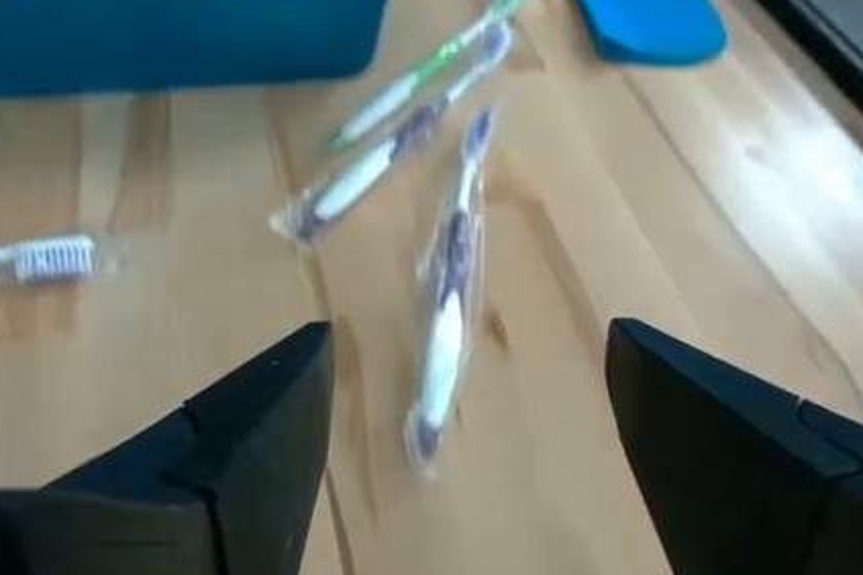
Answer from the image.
Query: The gripper should point straight at the plastic-wrapped toothbrush at (392, 96). How far must it move in each in-plane direction in millimeters?
Result: Left by 28 mm and up by 1 mm
Query: What is the depth gap between the gripper fingertips and the plastic-wrapped toothbrush at (392, 96), along the approach direction only in millimeters?
Result: 278 mm
